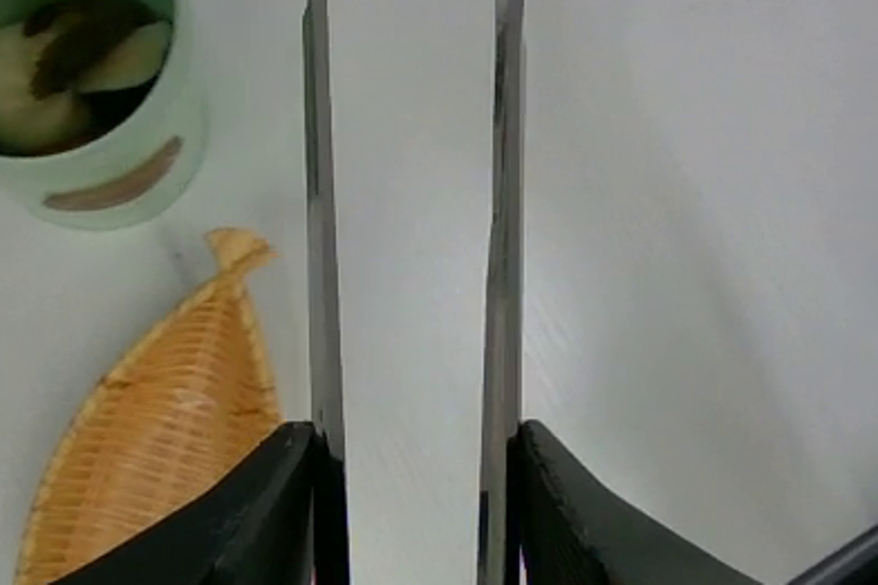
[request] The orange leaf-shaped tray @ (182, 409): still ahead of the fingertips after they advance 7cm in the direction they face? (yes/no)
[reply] Yes
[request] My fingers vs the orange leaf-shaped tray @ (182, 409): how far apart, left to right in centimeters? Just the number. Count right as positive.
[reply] -11
